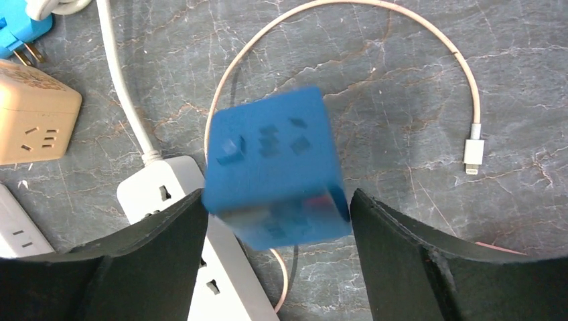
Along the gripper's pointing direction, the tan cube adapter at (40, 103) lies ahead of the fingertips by 0.072m.
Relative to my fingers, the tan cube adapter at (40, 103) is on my left.
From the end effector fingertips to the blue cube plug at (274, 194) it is 0.029m.
